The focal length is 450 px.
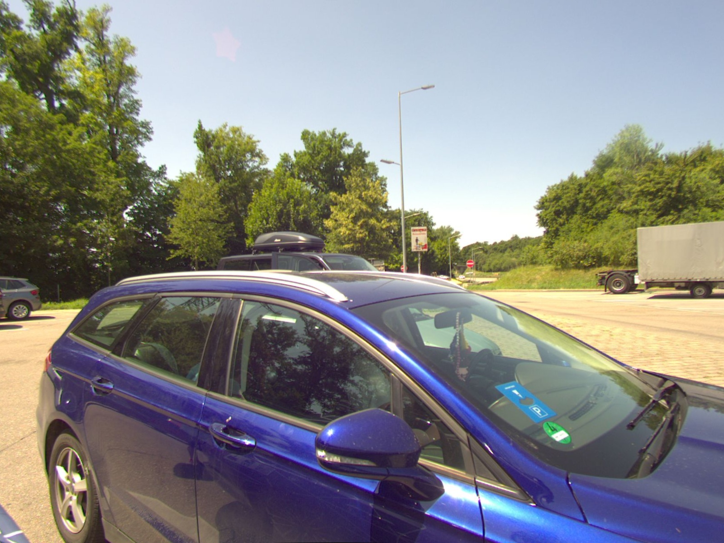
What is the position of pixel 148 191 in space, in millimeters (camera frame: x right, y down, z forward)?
(-19390, -7074, 39706)

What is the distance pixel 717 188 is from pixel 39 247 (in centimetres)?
4890

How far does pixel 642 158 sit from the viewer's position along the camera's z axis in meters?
43.1

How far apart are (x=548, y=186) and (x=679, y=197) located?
701 inches

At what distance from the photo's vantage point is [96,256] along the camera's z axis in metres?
27.6

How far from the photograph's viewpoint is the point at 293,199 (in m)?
35.4

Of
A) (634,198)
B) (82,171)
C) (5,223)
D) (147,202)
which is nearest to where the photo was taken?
(5,223)

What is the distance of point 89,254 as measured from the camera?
88.2 ft

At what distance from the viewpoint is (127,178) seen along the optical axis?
34343 millimetres

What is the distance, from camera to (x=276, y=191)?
34.3 m

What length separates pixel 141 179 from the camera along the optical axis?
35.8 metres

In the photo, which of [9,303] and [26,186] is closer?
[9,303]

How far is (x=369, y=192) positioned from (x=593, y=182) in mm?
35871

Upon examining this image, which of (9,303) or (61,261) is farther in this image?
(61,261)

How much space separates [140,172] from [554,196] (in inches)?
1567

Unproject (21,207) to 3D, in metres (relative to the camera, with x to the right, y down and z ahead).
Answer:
(-20.01, -3.64, 25.30)

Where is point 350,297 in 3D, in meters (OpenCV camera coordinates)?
(-0.07, 0.14, 2.56)

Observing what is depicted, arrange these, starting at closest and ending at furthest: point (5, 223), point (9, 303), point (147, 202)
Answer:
point (9, 303)
point (5, 223)
point (147, 202)

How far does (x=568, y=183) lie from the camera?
49.4 m

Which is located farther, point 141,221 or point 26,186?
point 141,221

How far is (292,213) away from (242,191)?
20.4 m

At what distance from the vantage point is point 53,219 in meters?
27.2

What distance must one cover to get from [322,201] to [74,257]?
45331 mm
